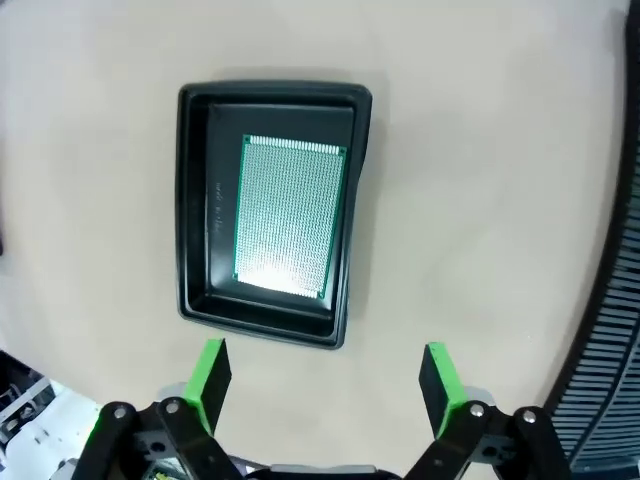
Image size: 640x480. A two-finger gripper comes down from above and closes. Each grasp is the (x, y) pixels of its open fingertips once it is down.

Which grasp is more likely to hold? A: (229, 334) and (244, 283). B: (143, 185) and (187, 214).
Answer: A

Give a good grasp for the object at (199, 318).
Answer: [[170, 165], [228, 210]]

